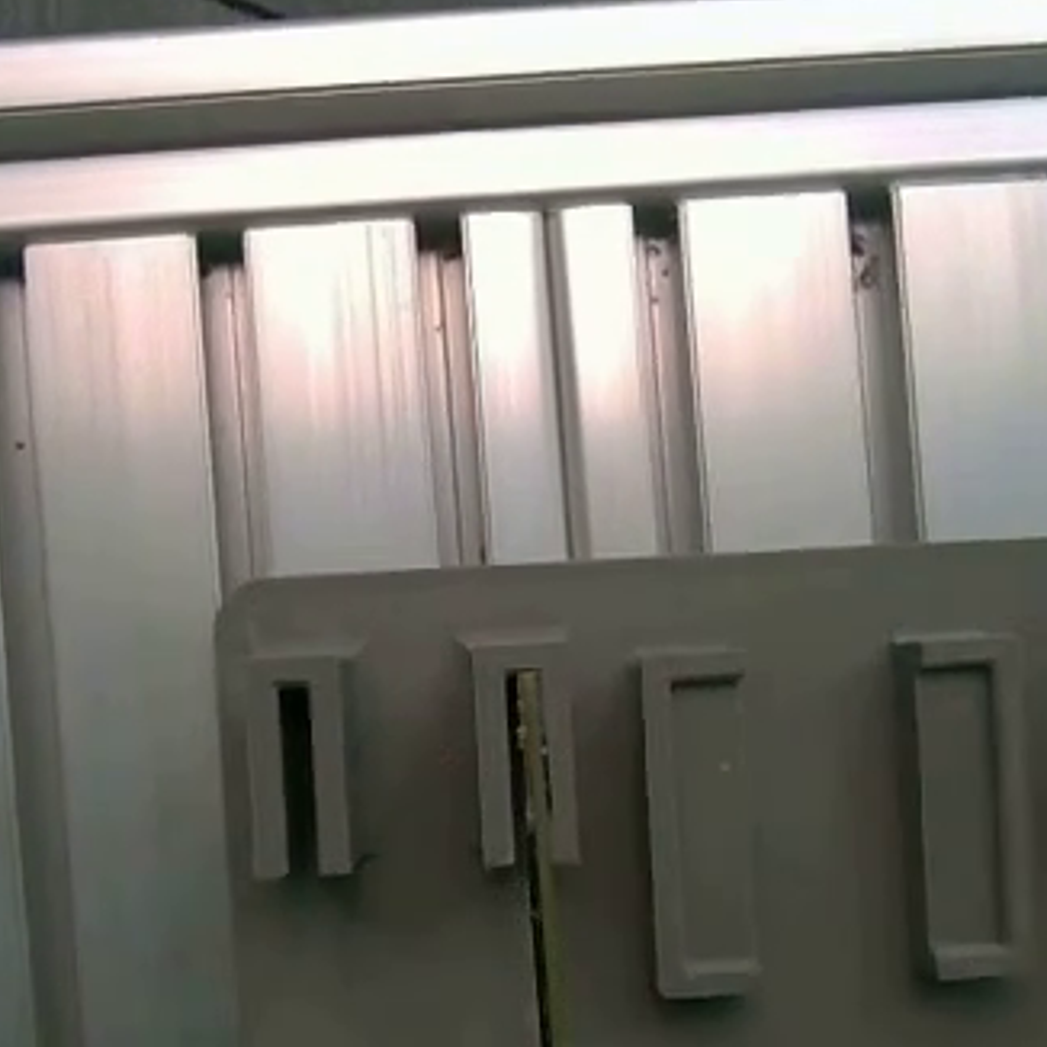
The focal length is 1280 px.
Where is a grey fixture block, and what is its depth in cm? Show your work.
Pixel: (958, 682)
Endpoints: (957, 637), (977, 977)
Size in pixels = √((977 - 957)² + (977 - 637)²) = 341 px
Actual size ≈ 5.7 cm
Depth = focal length · actual size / size in pixels = 1280 · 5.7 / 341 = 21.4 cm
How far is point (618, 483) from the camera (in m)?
0.23
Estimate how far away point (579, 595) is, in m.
0.22
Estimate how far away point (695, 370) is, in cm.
23.2
